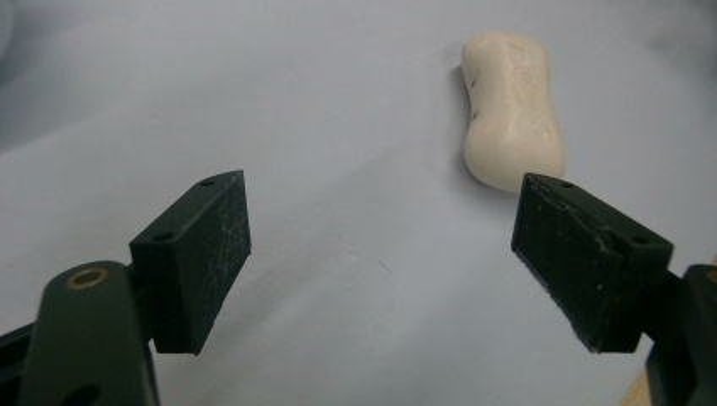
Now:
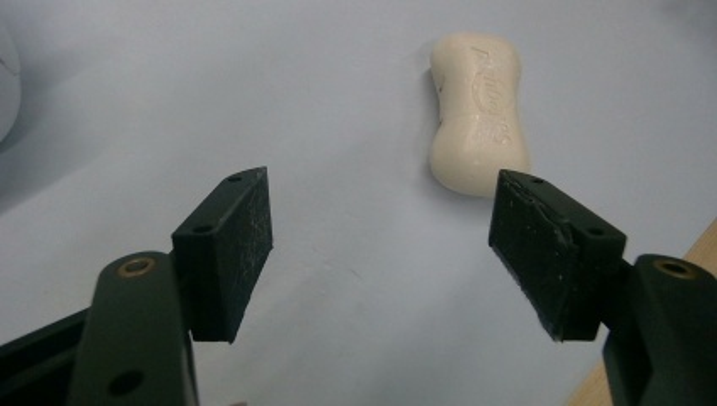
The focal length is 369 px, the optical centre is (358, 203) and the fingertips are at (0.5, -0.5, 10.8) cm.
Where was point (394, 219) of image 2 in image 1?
[425, 211]
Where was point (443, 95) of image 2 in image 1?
[477, 89]
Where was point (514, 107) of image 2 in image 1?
[550, 102]
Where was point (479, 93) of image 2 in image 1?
[517, 87]
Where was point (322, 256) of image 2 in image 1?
[348, 245]
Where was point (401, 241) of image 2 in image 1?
[433, 234]
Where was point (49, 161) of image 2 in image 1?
[37, 114]
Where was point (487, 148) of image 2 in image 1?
[528, 140]
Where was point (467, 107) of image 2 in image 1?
[507, 98]
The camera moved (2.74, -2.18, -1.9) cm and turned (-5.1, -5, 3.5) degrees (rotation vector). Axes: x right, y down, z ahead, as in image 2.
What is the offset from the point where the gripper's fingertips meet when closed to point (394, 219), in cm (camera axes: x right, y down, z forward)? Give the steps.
In image 1: (425, 211)
Lens distortion: small
With the camera's turn undone = (425, 211) rotated by (5.1, 5, -3.5) degrees = (458, 173)
Disparity in x = 458 - 394 = 64 px
Pixels from centre = 458 - 358 = 100 px
Depth = (focal length * move right - pixels from centre * move ahead) / disparity = (369 * 2.74 - 100 * (-1.9)) / 64 = (1011.06 - (-190)) / 64 = 1201.06 / 64 = 18.8 cm
Right of the camera = (x - centre x) * depth / focal length = (394 - 358) * 18.8 / 369 = 1.8 cm
Down from the camera = (y - centre y) * depth / focal length = (219 - 203) * 18.8 / 369 = 0.8 cm
From the fingertips = (right, down, depth) - fingertips = (1.8, 0.8, 18.8) - (0.5, -0.5, 10.8) = (1.3, 1.3, 8.0) cm
Between the fingers? no
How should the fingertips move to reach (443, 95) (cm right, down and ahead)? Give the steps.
In image 1: (477, 89)
Lens distortion: small
With the camera's turn undone = (477, 89) rotated by (5.1, 5, -3.5) degrees = (510, 39)
Disparity in x = 510 - 443 = 67 px
Pixels from centre = 510 - 358 = 152 px
Depth = (focal length * move right - pixels from centre * move ahead) / disparity = (369 * 2.74 - 152 * (-1.9)) / 67 = (1011.06 - (-288.8)) / 67 = 1299.86 / 67 = 19.4 cm
Right of the camera = (x - centre x) * depth / focal length = (443 - 358) * 19.4 / 369 = 4.5 cm
Down from the camera = (y - centre y) * depth / focal length = (95 - 203) * 19.4 / 369 = -5.7 cm
From the fingertips = (right, down, depth) - fingertips = (4.5, -5.7, 19.4) - (0.5, -0.5, 10.8) = (4.0, -5.2, 8.6) cm
Between the fingers? no
